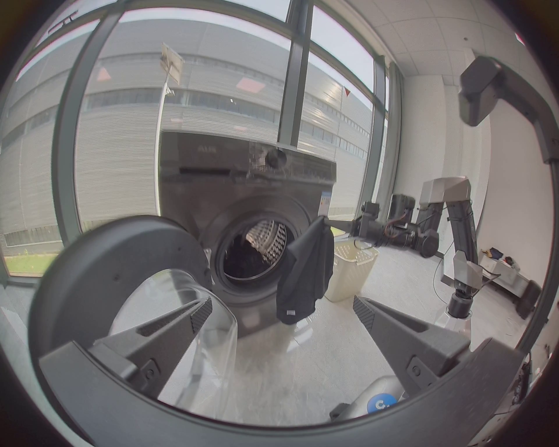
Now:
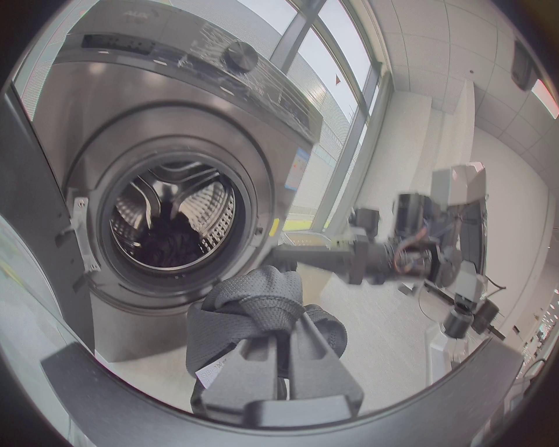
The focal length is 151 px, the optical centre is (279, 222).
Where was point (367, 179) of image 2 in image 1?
[398, 173]
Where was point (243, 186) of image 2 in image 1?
[291, 225]
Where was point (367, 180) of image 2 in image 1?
[399, 174]
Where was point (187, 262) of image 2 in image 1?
[259, 272]
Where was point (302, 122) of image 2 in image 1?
[321, 175]
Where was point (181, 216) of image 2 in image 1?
[247, 242]
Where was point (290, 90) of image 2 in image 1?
[309, 160]
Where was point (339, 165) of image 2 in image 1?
[367, 166]
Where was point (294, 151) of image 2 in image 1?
[319, 195]
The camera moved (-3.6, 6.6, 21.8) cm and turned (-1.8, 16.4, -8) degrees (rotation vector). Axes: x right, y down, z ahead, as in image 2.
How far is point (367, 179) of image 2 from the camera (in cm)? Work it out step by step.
Same point in image 1: (398, 173)
Lens distortion: too large to triangulate
Estimated depth ≈ 202.1 cm
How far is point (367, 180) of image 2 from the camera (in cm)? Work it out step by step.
Same point in image 1: (399, 174)
Lens distortion: too large to triangulate
Estimated depth ≈ 202.3 cm
